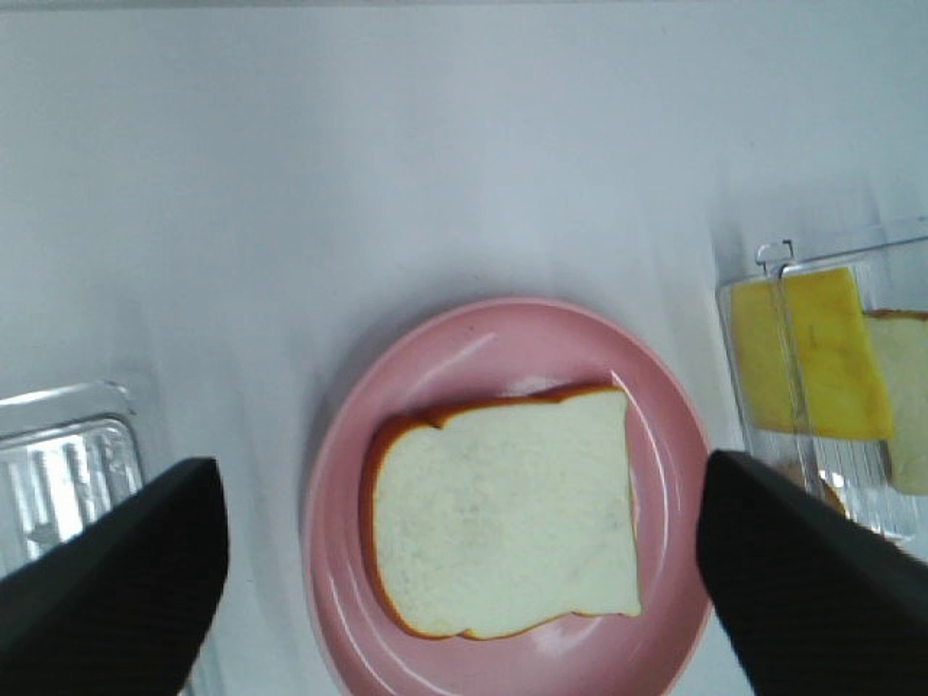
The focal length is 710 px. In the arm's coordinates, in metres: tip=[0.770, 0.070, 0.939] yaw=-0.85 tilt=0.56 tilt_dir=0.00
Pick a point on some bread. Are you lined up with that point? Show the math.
Bread: pixel (498, 532)
Spot straight below the gripper: (266, 408)
Offset right in the image ~ 0.099 m
Offset up in the image ~ -0.055 m
Image right, in the arm's axes = (cos(yaw), sin(yaw)) = (cos(-0.85), sin(-0.85)) = (0.660, -0.751)
Image up, in the arm's axes = (-sin(yaw), cos(yaw)) = (0.751, 0.660)
Move = offset right * image right + offset up * image up = 0.099 * (0.660, -0.751) + (-0.055) * (0.751, 0.660) = (0.024, -0.111) m
New position = tip + move = (0.770, 0.070) + (0.024, -0.111) = (0.794, -0.041) m
Distance to move = sqrt(0.024**2 + (-0.111)**2) = 0.114 m
Lined up (within 0.02 m)? 0.114 >= 0.02, so no
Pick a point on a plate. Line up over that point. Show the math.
Plate: pixel (503, 347)
Spot straight below the gripper: (266, 408)
Offset right in the image ~ 0.110 m
Offset up in the image ~ 0.028 m
Image right, in the arm's axes = (cos(yaw), sin(yaw)) = (cos(-0.85), sin(-0.85)) = (0.660, -0.751)
Image up, in the arm's axes = (-sin(yaw), cos(yaw)) = (0.751, 0.660)
Move = offset right * image right + offset up * image up = 0.110 * (0.660, -0.751) + 0.028 * (0.751, 0.660) = (0.094, -0.064) m
New position = tip + move = (0.770, 0.070) + (0.094, -0.064) = (0.864, 0.006) m
Distance to move = sqrt(0.094**2 + (-0.064)**2) = 0.114 m
Already lined up (within 0.02 m)? 0.114 >= 0.02, so no
